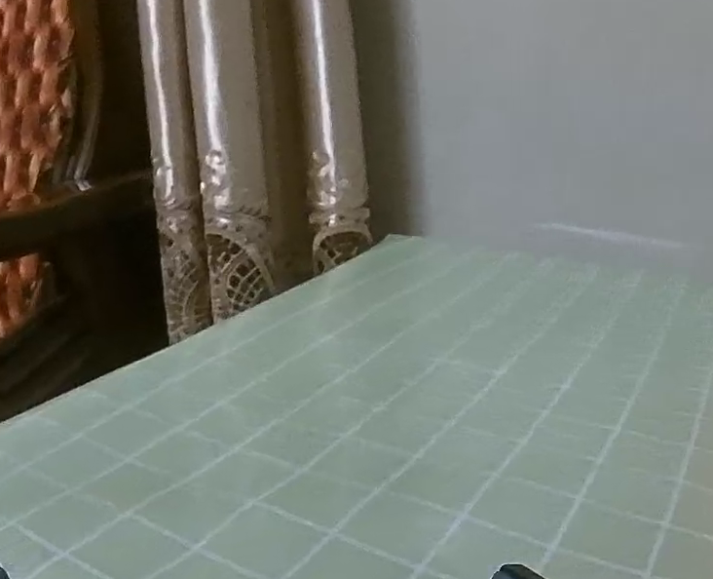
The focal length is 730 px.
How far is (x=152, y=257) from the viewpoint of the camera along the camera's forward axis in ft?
2.607

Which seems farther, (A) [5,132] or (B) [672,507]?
(A) [5,132]

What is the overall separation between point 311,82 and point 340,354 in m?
0.357

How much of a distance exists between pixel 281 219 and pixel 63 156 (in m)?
0.265

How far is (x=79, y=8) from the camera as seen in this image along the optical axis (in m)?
0.746

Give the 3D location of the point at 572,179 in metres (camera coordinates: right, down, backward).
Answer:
(0.201, -0.105, -0.655)

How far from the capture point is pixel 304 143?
0.714 metres

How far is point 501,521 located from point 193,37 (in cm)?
54.0

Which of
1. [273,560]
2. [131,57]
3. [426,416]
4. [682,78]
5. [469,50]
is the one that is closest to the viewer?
[273,560]

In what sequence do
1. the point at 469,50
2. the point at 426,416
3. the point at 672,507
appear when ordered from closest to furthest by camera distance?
the point at 672,507, the point at 426,416, the point at 469,50

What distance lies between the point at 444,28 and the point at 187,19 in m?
0.245

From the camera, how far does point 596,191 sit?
2.111ft

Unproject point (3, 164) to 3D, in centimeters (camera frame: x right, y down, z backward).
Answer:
(-41.8, -16.3, -80.2)

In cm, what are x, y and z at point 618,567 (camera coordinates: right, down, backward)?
(9.4, 9.2, -23.0)

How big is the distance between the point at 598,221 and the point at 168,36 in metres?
0.432

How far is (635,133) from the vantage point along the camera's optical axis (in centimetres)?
61.0

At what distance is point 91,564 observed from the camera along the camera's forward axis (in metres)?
0.231

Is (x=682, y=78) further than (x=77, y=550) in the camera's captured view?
Yes

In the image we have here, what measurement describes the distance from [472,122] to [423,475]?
478 mm

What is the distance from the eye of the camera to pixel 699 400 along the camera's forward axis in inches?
13.88

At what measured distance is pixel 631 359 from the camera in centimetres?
40.3

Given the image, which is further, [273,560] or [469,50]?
[469,50]

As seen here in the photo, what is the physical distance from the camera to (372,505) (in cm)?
27.0
